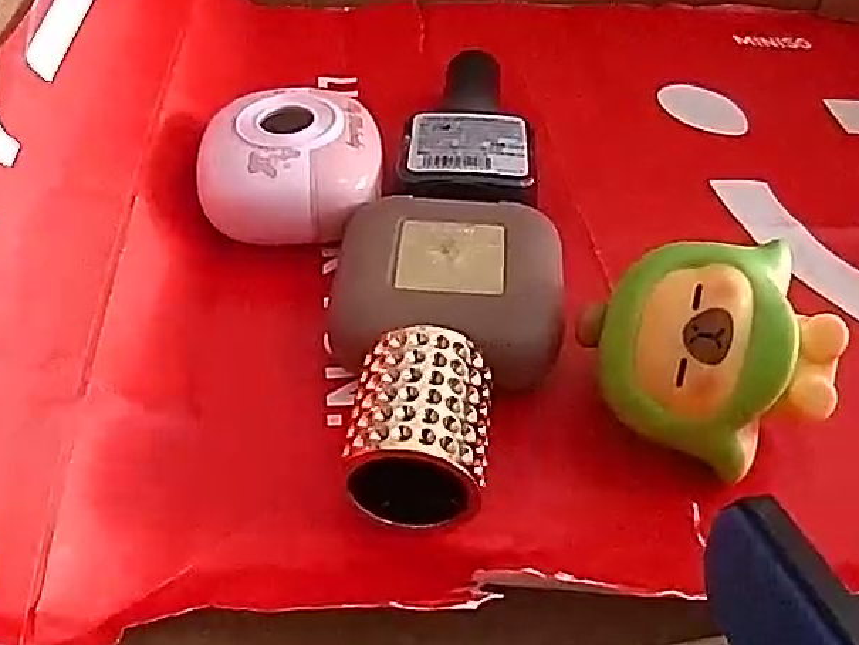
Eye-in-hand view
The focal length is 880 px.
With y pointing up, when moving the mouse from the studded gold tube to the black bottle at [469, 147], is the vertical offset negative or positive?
Positive
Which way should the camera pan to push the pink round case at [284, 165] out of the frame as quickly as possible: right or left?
Right
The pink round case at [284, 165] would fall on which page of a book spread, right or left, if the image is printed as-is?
Left
